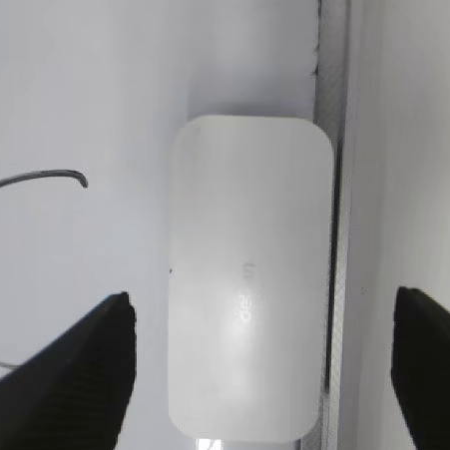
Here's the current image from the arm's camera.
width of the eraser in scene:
66 millimeters
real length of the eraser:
137 millimeters
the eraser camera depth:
206 millimeters
